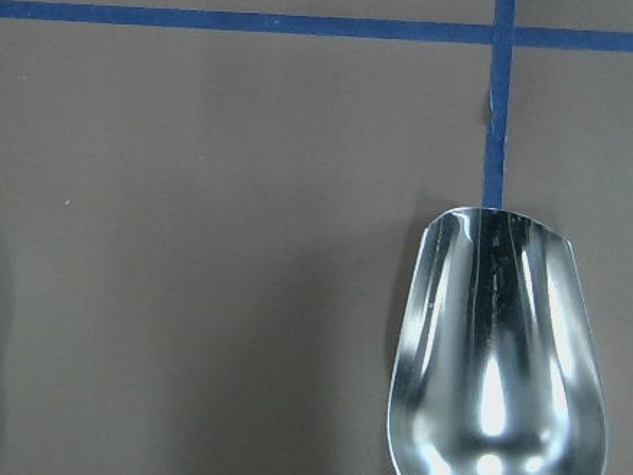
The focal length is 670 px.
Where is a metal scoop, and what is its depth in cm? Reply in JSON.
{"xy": [496, 407], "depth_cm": 31.1}
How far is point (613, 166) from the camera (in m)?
0.336
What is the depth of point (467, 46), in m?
0.347
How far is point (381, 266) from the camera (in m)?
0.345
